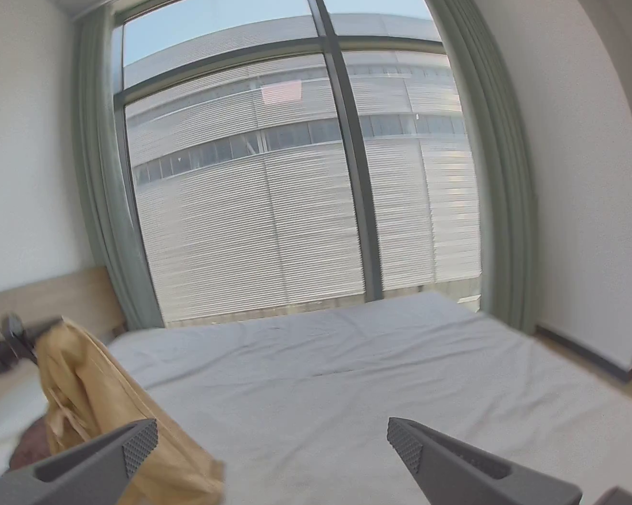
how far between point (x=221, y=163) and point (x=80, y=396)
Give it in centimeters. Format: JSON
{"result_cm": 145.3}
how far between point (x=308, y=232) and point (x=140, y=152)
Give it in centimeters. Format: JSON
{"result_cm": 126.7}
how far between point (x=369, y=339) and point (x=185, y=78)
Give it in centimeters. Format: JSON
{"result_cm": 188.1}
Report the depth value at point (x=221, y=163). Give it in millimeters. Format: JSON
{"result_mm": 1451}
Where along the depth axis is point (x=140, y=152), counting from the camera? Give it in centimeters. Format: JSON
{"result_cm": 139.9}
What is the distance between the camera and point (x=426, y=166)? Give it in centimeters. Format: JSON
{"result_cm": 145.4}
